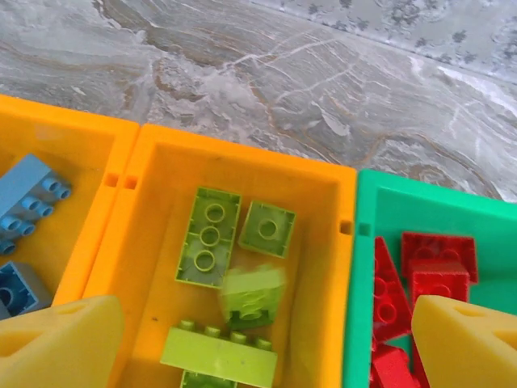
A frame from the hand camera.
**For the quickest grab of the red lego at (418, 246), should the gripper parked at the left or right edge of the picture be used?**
right

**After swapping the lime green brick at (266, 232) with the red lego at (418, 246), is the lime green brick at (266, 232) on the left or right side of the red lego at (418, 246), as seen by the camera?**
right

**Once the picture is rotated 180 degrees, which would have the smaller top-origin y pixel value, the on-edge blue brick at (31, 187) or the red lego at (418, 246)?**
the red lego

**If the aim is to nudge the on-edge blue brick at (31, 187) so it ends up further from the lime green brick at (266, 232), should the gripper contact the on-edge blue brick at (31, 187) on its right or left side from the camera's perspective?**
right

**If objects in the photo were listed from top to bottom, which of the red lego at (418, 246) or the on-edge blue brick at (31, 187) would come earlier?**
the on-edge blue brick

